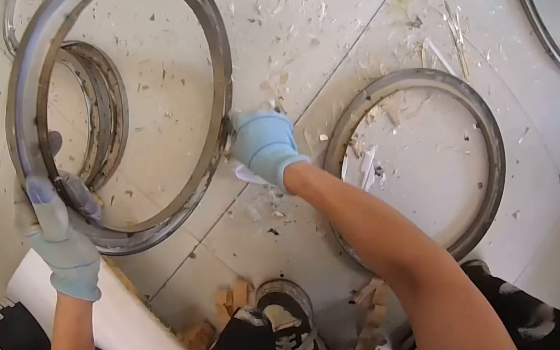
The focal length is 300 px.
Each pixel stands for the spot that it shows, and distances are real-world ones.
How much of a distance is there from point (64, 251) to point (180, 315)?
1.502ft

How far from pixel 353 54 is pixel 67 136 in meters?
0.603

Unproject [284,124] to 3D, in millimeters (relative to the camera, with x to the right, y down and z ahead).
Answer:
(7, -71, 419)

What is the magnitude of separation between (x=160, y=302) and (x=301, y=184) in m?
0.446

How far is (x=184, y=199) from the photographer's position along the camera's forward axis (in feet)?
1.295

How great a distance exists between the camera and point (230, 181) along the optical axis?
1.631ft

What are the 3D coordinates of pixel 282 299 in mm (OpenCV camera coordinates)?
(12, 214, 484)

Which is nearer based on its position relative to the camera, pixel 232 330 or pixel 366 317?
pixel 232 330

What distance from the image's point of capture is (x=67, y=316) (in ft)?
0.672

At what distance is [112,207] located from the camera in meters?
0.544

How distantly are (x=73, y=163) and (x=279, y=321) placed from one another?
54.2 cm

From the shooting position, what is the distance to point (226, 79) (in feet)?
1.468

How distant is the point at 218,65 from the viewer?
0.424 m

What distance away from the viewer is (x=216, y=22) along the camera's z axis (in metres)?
0.388

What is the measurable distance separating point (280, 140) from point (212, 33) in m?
0.187

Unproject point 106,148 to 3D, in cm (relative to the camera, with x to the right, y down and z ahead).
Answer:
(-32.8, -5.1, 49.4)

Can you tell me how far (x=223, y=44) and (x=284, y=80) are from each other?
4.41 inches

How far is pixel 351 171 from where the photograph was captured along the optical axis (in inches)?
18.65

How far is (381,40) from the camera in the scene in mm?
433
